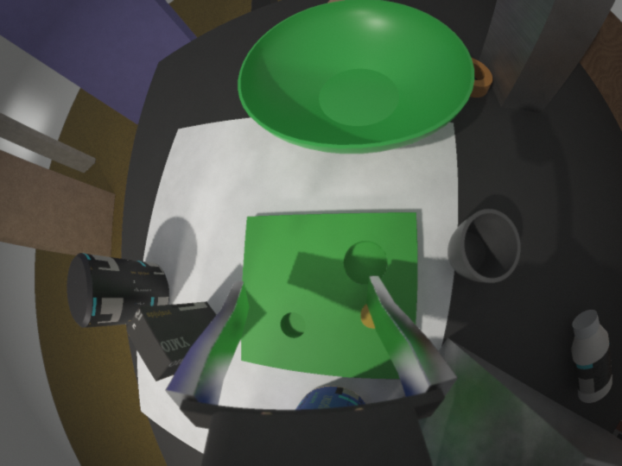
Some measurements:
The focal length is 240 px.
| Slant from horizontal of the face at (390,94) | 0 degrees |
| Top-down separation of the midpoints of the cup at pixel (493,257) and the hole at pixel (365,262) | 9.1 centimeters |
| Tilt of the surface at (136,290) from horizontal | 90 degrees |
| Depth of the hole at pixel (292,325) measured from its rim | 1.0 centimeters |
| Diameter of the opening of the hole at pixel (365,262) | 3.5 centimeters |
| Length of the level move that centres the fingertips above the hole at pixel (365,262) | 4.5 centimeters |
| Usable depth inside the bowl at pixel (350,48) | 6.5 centimeters |
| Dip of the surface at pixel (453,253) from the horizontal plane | 86 degrees |
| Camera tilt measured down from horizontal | 72 degrees |
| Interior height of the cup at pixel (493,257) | 4.7 centimeters |
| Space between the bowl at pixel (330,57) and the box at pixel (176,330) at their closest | 16.5 centimeters |
